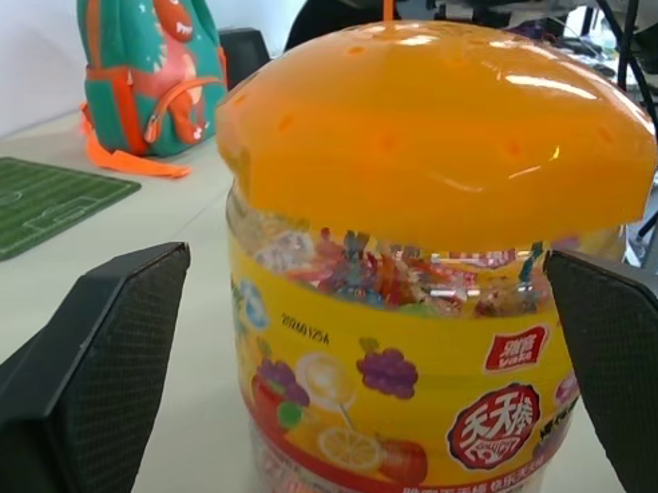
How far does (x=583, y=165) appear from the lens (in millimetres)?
113

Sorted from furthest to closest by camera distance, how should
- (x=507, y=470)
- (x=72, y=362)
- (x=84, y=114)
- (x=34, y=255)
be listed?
(x=84, y=114)
(x=34, y=255)
(x=507, y=470)
(x=72, y=362)

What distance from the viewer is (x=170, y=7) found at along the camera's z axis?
1.850 feet

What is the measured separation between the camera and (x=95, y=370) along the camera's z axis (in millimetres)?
64

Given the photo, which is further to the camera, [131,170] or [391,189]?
[131,170]

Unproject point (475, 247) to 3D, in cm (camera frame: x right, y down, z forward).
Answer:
(3.2, 0.0, 11.5)

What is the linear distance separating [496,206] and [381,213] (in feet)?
0.08

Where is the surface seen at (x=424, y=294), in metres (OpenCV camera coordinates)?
(0.023, 0.011, 0.124)

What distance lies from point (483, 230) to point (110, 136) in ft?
1.74

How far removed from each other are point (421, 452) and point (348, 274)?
0.06 meters

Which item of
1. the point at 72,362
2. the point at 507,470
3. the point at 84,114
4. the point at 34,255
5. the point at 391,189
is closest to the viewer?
the point at 72,362

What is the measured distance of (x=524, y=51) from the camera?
13.8 centimetres

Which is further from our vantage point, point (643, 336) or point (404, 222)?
point (404, 222)

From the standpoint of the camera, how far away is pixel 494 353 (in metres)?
0.13

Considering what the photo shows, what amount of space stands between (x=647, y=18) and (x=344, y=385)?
0.36 meters

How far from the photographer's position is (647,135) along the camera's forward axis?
12.3cm

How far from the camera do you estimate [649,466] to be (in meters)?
0.07

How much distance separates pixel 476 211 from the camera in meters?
0.11

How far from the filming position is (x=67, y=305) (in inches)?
2.74

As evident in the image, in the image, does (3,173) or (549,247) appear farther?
(3,173)

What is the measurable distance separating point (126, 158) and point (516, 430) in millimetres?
519

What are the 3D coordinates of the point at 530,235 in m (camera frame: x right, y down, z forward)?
(0.044, -0.002, 0.115)
